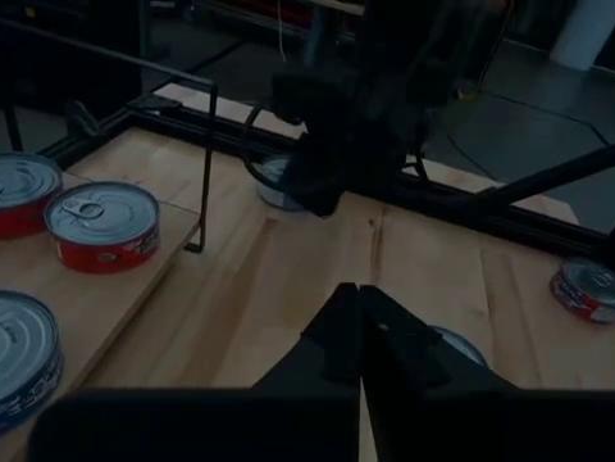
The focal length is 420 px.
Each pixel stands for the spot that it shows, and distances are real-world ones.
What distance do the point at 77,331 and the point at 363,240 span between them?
1.063ft

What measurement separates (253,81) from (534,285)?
296.5cm

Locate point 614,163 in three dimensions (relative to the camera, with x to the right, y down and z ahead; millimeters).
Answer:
(383, -84, 495)

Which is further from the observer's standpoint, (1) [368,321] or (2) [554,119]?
(2) [554,119]

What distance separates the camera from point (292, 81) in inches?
15.21

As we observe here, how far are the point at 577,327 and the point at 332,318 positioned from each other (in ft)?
1.643

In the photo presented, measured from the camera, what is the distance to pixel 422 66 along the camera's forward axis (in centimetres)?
31.1

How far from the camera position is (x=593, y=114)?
3.882 m

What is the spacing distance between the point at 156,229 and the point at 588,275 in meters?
0.501

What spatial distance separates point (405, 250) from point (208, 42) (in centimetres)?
370.0

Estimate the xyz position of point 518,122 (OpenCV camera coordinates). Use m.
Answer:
(1.879, -0.965, 3.599)

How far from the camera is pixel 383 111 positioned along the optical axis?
30.2 cm

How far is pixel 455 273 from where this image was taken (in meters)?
0.500

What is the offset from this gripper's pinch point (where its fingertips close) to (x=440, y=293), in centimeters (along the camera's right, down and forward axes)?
(13.6, 5.1, 35.8)

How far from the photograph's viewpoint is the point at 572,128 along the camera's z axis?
378.8 centimetres

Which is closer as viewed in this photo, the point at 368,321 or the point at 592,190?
the point at 368,321

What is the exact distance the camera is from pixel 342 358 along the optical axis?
0.217 ft

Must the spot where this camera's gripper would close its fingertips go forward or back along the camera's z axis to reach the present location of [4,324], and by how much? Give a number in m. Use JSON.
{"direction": "forward", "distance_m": 0.147}

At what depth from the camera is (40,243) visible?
0.353 metres

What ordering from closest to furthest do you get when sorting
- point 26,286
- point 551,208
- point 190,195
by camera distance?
1. point 26,286
2. point 190,195
3. point 551,208

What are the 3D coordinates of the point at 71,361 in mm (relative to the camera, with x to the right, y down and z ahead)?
(-156, 86, 278)

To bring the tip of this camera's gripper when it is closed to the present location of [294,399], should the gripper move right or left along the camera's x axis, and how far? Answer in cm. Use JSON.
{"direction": "left", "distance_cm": 1.7}

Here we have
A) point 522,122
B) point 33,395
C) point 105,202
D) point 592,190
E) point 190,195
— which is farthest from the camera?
point 522,122

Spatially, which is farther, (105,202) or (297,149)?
(297,149)

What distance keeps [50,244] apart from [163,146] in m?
0.272

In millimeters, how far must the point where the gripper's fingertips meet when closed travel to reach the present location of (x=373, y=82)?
258

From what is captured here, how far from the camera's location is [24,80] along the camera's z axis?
6.811ft
